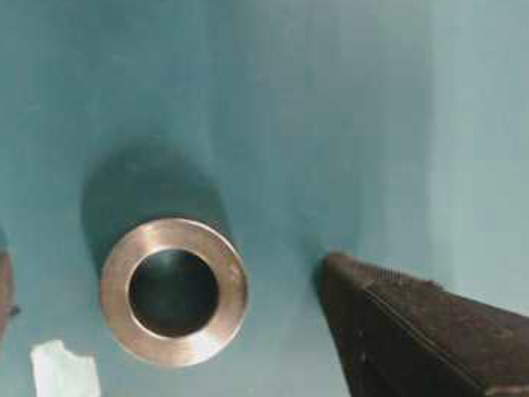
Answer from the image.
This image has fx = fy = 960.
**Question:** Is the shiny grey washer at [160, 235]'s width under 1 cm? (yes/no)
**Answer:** no

